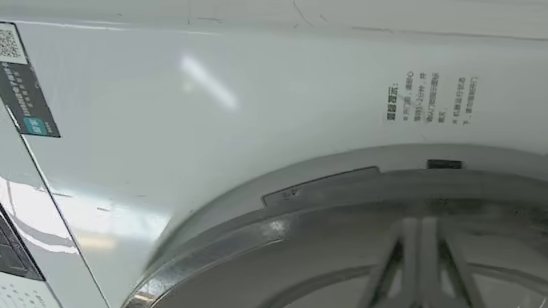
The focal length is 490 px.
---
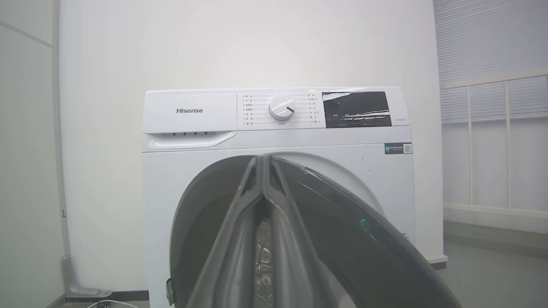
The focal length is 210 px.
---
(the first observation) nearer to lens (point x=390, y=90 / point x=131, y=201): point x=390, y=90
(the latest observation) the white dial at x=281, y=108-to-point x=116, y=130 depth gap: 20.7 inches
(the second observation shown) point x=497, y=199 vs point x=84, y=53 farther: point x=497, y=199
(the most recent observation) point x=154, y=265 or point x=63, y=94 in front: point x=154, y=265
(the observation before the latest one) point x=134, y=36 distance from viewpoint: 10.3 inches
